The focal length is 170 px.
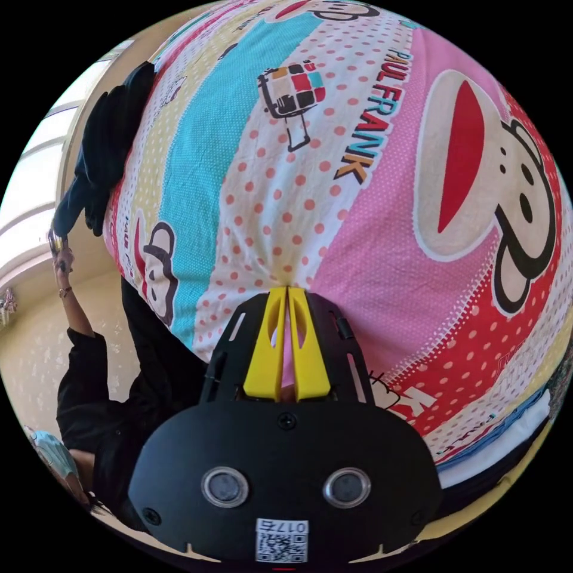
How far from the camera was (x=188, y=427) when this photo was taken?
0.038 m

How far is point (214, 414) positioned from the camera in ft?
0.144

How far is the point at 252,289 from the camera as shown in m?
0.219

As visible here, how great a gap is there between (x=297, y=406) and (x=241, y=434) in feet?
0.068

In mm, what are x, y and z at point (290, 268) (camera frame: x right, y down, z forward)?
(4, -25, 190)

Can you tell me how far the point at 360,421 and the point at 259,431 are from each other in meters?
0.033

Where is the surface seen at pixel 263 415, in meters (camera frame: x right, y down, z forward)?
(-0.008, 0.041, 0.045)

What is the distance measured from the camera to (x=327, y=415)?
4.5cm

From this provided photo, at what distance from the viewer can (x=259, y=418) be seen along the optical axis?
0.146ft

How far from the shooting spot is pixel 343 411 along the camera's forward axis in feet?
0.150

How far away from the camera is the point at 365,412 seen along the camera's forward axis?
0.044 m

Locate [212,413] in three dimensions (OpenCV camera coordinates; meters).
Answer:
(-0.025, 0.042, 0.044)

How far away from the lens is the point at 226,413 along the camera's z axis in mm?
45

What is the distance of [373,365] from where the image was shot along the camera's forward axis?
0.521 feet
